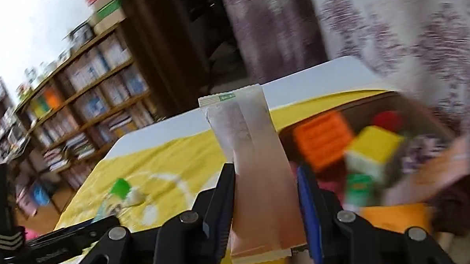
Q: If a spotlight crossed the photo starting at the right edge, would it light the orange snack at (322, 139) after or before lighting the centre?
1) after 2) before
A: 2)
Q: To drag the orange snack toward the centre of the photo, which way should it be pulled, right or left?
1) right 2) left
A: 2)
